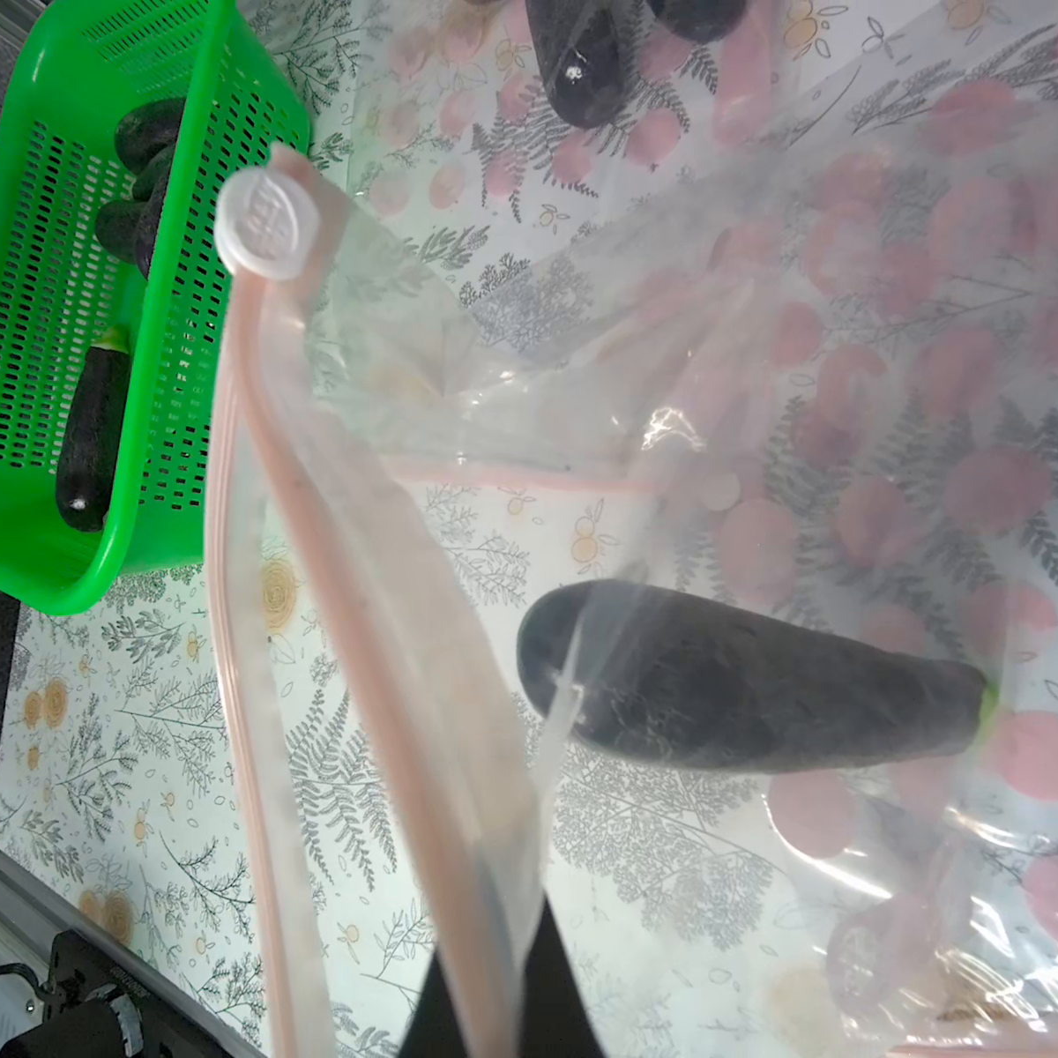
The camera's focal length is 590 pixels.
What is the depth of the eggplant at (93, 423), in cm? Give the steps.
True size ~ 15.5 cm
Edges: (76, 529), (109, 330)
Size in the image = sqrt((109 - 76)**2 + (529 - 330)**2) = 202 px
Depth = focal length * true size / size in the image = 590 * 15.5 / 202 = 45.3 cm
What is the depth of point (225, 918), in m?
0.369
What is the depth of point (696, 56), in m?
0.277
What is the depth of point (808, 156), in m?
0.247
